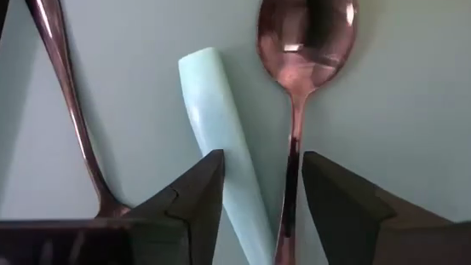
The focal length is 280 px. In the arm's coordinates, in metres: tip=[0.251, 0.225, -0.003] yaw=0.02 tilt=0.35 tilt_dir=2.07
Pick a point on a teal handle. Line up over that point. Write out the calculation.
Teal handle: at (219, 120)
Going straight down, the gripper lands at: (266, 156)
Error right in the picture ≈ -0.018 m
Error up in the picture ≈ 0.017 m
Picture right, in the arm's axes = (cos(yaw), sin(yaw)) = (cos(0.02), sin(0.02)) = (1.000, 0.020)
Picture up, in the arm's axes = (-sin(yaw), cos(yaw)) = (-0.020, 1.000)
Move = error right * picture right + error up * picture up = -0.018 * (1.000, 0.020) + 0.017 * (-0.020, 1.000) = (-0.018, 0.017) m
New position = tip + move = (0.251, 0.225) + (-0.018, 0.017) = (0.233, 0.242) m
Length of the move = sqrt((-0.018)^2 + 0.017^2) = 0.025 m
Lined up before the move (within 0.02 m)? 0.025 >= 0.02, so no
